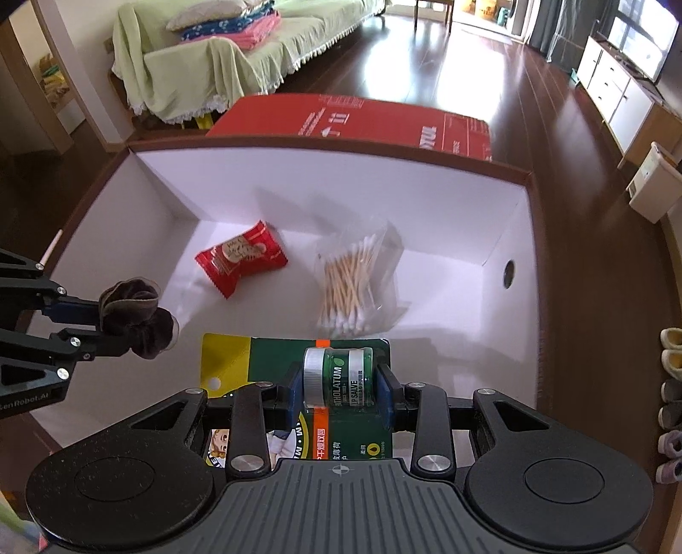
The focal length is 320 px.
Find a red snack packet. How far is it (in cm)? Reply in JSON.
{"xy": [252, 252], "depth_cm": 26.9}
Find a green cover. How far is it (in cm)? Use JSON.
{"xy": [171, 79], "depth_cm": 106.4}
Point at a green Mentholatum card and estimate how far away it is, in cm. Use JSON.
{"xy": [233, 362], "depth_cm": 15.1}
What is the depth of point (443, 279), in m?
0.267
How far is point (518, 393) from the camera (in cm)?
14.6
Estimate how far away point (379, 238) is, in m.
0.249
